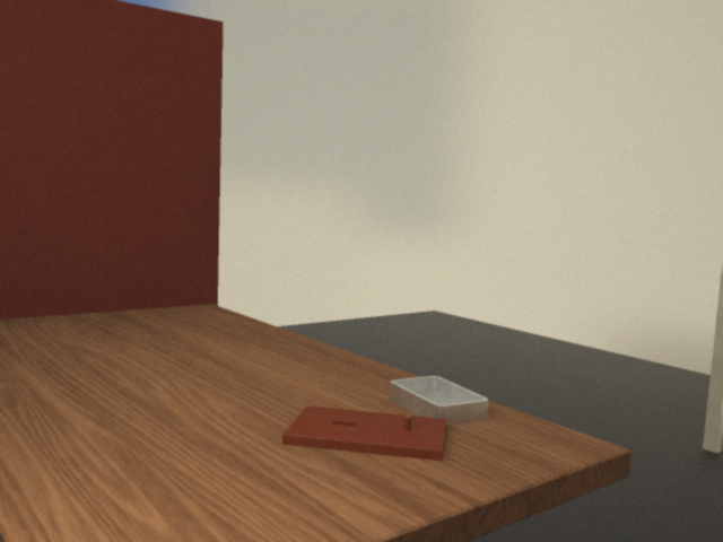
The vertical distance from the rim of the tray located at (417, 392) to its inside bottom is 1.7cm.
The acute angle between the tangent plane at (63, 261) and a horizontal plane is 90°.
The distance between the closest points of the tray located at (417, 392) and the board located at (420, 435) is 0.6cm.
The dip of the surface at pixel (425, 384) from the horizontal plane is 88°.
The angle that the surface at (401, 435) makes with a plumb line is 89°.
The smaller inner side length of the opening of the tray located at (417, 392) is 6.1cm.
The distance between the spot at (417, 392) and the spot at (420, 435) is 16.5cm.
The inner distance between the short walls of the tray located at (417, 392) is 9.9cm.
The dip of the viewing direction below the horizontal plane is 7°.
